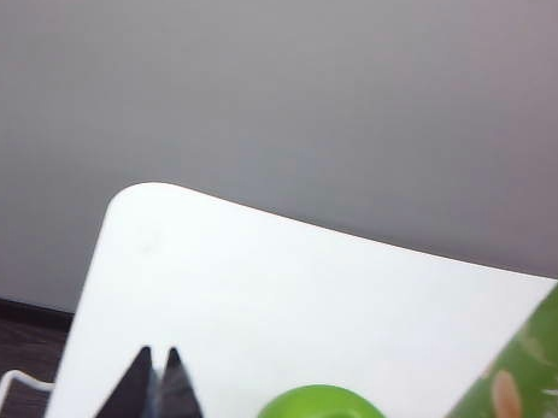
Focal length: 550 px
1. what sideways move puts the gripper in line with the apple, in inches?
Right 2.3 inches.
2. Robot, how far up or down in your own frame do you need to shift to line up with the apple, in inches?
Down 6.4 inches.
3. depth from camera for the apple
I need it in inches.
~10.6 inches.
